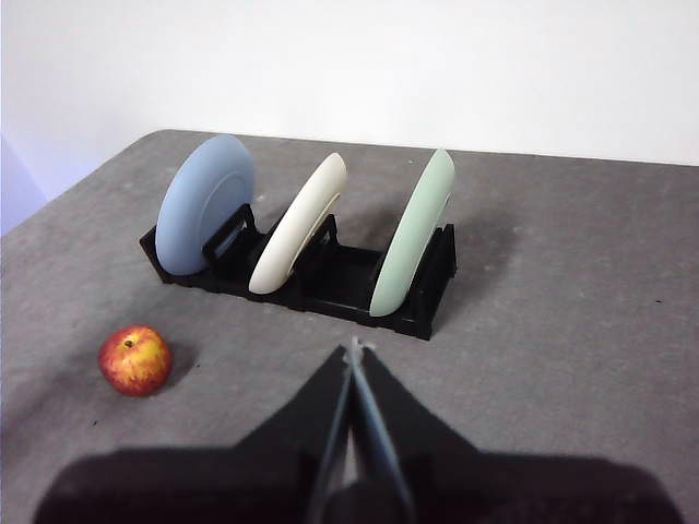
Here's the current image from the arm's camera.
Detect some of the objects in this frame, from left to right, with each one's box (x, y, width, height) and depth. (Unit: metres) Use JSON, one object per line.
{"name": "red apple", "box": [98, 325, 73, 71], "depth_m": 0.526}
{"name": "blue plate", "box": [155, 135, 99, 140], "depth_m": 0.589}
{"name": "white plate", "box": [249, 153, 98, 141], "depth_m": 0.516}

